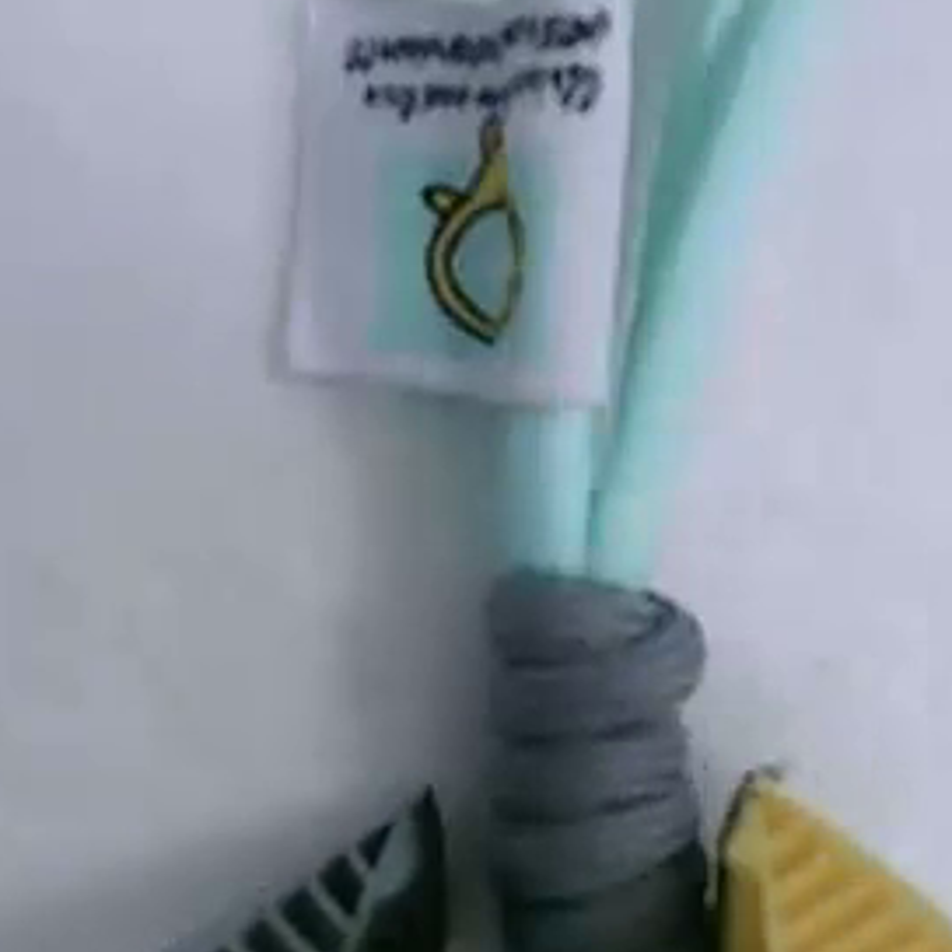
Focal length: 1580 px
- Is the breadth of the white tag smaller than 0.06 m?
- yes
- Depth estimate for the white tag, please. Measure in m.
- about 0.131 m
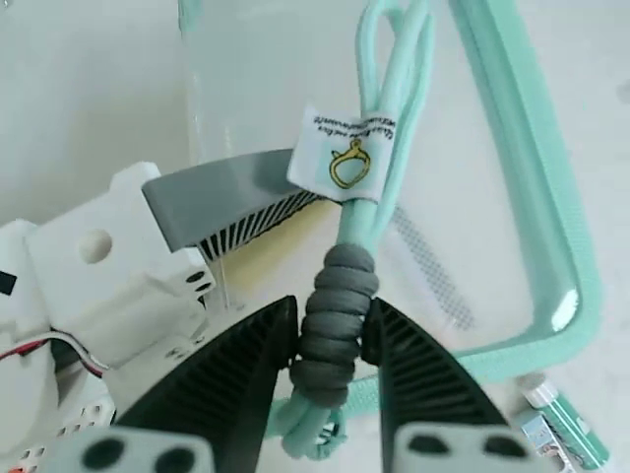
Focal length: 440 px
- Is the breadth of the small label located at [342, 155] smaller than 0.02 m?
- no
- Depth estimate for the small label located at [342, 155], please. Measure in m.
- about 0.143 m
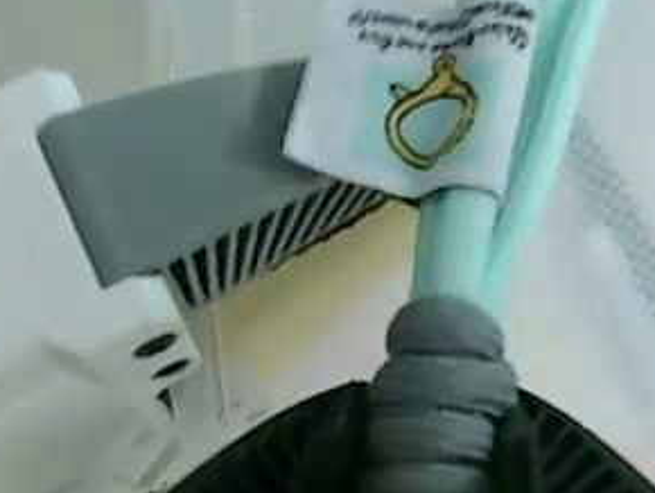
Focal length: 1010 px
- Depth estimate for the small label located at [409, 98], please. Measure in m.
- about 0.143 m
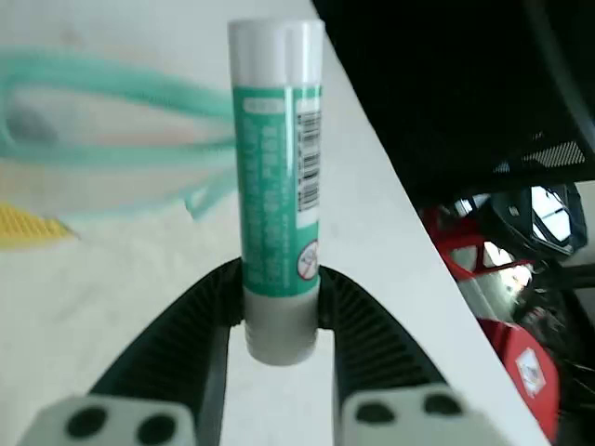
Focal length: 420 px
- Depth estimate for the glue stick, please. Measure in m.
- about 0.096 m
